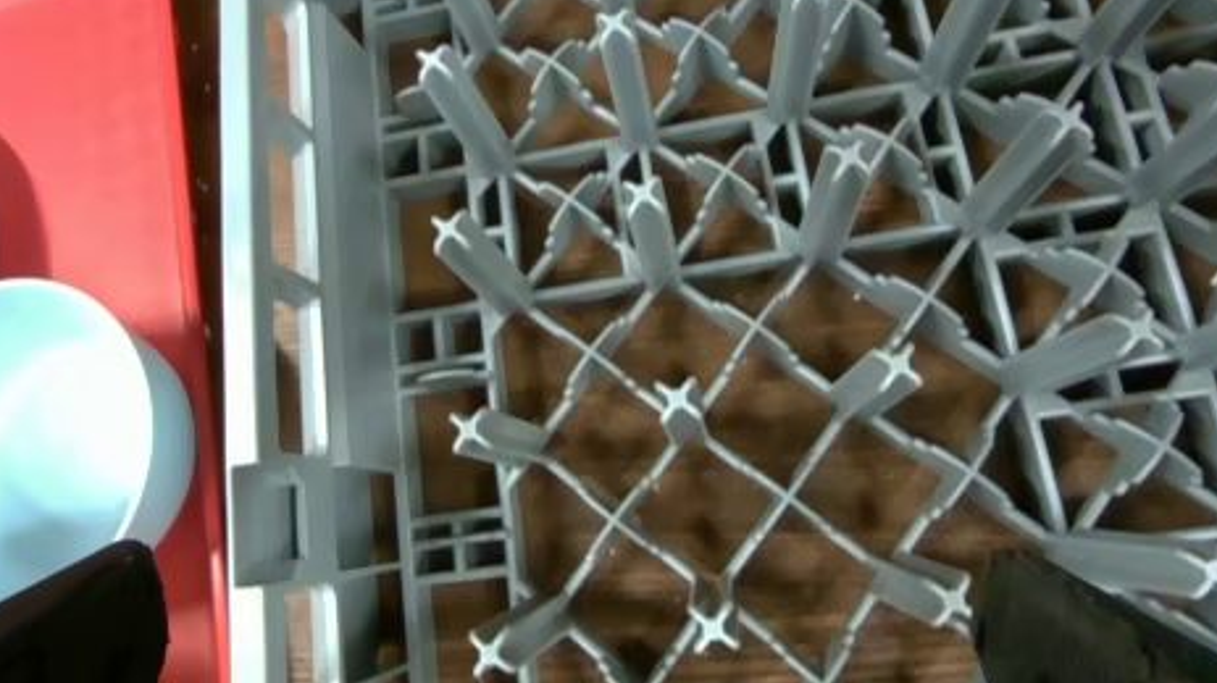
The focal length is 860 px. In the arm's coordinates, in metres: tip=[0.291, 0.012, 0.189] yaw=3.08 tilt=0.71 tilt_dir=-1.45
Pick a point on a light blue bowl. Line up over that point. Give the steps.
Light blue bowl: pixel (1, 458)
Where the gripper would land: (661, 536)
Gap right in the image ≈ -0.250 m
Gap up in the image ≈ 0.025 m
Image right, in the arm's axes = (cos(yaw), sin(yaw)) = (cos(3.08), sin(3.08)) = (-0.998, 0.062)
Image up, in the arm's axes = (-sin(yaw), cos(yaw)) = (-0.062, -0.998)
Move = gap right × image right + gap up × image up = -0.250 × (-0.998, 0.062) + 0.025 × (-0.062, -0.998) = (0.248, -0.040) m
Target = tip + move = (0.291, 0.012) + (0.248, -0.040) = (0.539, -0.028) m
Distance to move = √(0.248² + (-0.040)²) = 0.251 m
Lined up before moving (within 0.02 m)? 0.251 ≥ 0.02, so no
